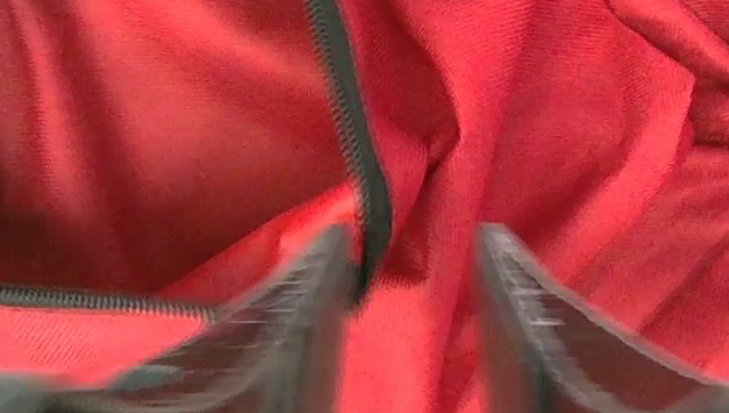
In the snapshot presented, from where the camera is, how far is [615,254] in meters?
0.191

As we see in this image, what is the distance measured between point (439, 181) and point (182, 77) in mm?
81

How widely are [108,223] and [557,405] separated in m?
0.184

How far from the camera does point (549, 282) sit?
10.7 cm

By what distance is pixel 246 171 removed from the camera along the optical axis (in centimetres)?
21.4

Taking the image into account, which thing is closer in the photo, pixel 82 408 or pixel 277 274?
pixel 82 408

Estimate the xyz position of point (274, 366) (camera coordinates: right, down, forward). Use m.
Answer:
(-0.009, 0.017, 0.079)

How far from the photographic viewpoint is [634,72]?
188 millimetres

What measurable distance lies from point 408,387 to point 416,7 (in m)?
0.102

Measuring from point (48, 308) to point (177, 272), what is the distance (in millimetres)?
50

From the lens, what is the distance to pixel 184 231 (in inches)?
8.62

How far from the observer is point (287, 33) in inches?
8.00

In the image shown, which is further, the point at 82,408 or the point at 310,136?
the point at 310,136

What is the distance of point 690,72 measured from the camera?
184mm

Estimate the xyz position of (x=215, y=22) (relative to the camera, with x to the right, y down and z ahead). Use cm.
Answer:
(-4.2, -5.3, 20.2)

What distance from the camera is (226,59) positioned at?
20.5 centimetres

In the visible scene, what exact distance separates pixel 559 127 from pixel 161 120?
11.6 cm

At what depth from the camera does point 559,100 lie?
0.192 meters

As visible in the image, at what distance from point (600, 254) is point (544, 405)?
0.133 metres

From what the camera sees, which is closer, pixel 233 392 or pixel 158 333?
pixel 233 392

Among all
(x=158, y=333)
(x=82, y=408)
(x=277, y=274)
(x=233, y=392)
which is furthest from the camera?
(x=158, y=333)

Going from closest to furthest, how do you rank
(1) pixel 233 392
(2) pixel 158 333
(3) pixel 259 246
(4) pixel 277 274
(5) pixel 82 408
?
(5) pixel 82 408
(1) pixel 233 392
(4) pixel 277 274
(2) pixel 158 333
(3) pixel 259 246

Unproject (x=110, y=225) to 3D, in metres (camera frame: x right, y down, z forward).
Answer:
(-0.075, 0.005, 0.220)
